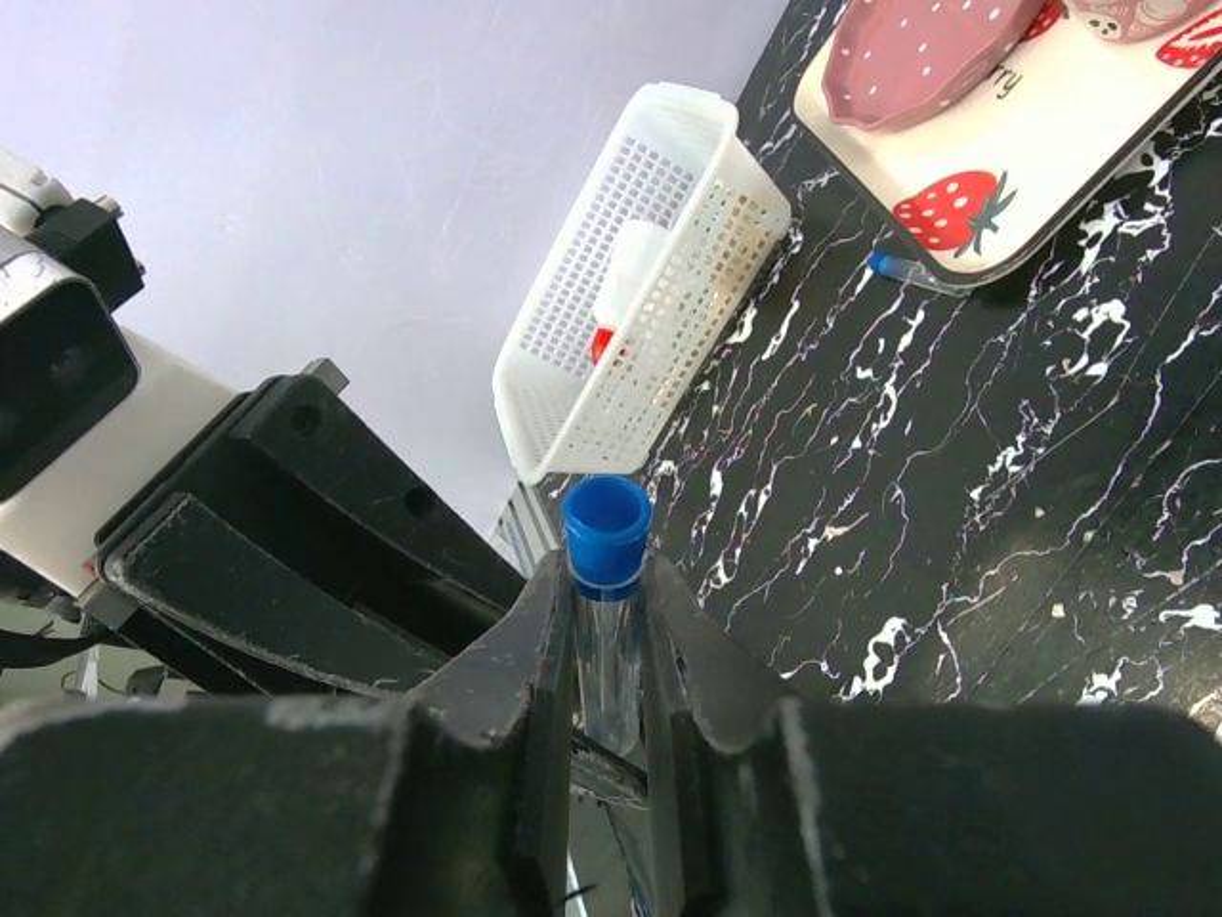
Q1. With the gripper opened to 63 centimeters, will the white basket fit between the fingers? Write 1 for yes and 0 for no.
A1. 1

Q2. distance from camera to the clamped blue-capped test tube? Use centimeters. Roughly is fine.
A2. 11 centimeters

Q3. Tell me how far into the scene the white basket sits, measured from the camera. Use centimeters. Roughly is fine.
A3. 77 centimeters

